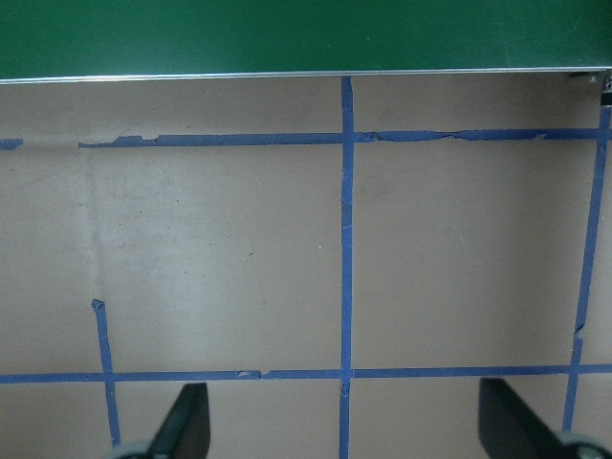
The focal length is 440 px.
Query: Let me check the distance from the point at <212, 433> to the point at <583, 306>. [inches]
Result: 16.1 in.
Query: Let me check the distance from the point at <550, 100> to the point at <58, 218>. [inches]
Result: 18.7 in.
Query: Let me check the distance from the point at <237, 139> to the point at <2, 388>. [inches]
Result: 14.3 in.
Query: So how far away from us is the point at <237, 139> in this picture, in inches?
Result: 16.2 in.
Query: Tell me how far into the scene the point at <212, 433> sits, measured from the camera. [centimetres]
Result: 47.5 cm.
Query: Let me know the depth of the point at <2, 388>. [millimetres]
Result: 463 mm.
